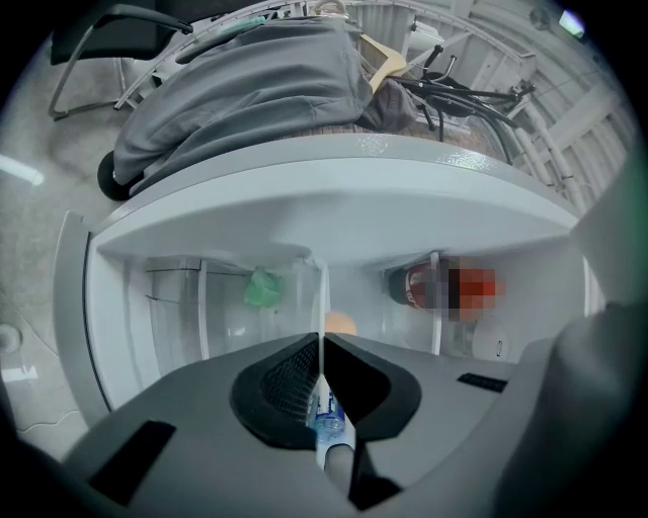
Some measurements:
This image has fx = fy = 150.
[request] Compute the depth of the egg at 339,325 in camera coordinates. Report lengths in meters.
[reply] Estimated at 0.142 m.
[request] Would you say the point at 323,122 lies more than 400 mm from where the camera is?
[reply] No
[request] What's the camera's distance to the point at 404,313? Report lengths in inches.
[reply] 17.1 in or so.
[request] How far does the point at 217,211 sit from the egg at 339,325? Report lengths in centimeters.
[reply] Around 13.7 cm, point to point.
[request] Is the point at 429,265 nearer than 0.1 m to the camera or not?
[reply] No
